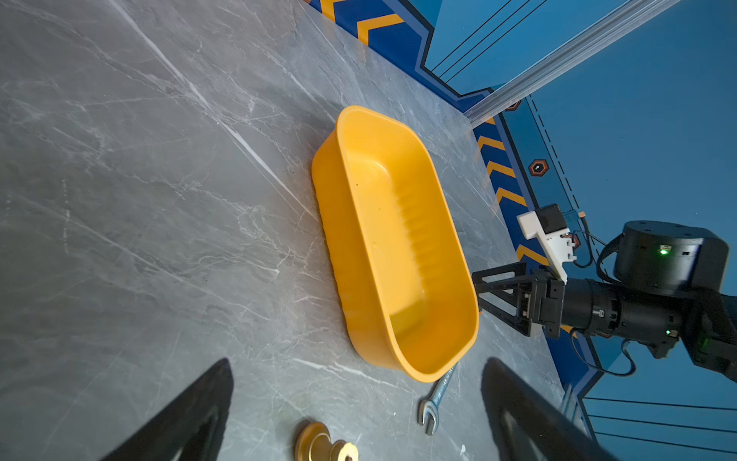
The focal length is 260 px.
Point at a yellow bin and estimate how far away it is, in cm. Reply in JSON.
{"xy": [405, 287], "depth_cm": 32.4}
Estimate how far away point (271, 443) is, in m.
0.177
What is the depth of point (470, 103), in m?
0.776
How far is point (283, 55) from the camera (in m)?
0.303
